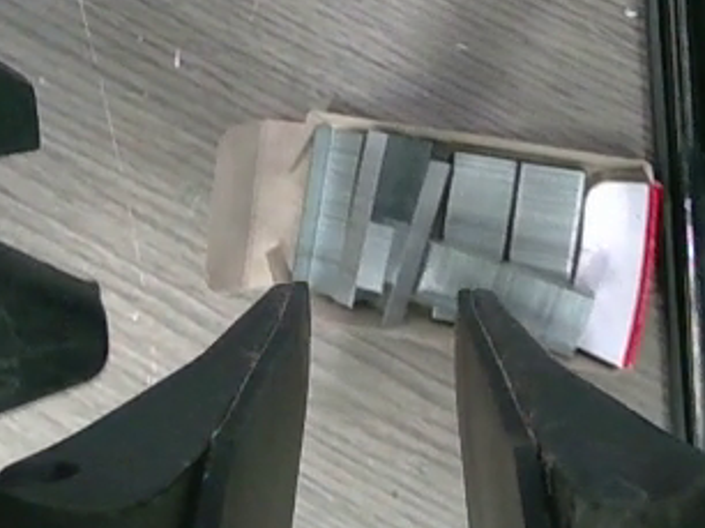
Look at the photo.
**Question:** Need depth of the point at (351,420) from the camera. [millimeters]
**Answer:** 201 mm.

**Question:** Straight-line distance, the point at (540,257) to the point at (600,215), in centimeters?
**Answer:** 1.4 cm.

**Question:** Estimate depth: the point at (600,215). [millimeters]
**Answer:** 172 mm.

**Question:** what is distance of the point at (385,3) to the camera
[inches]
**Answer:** 7.1 in.

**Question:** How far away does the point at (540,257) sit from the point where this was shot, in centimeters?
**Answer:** 17.7 cm.

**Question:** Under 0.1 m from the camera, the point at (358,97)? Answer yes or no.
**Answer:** No.

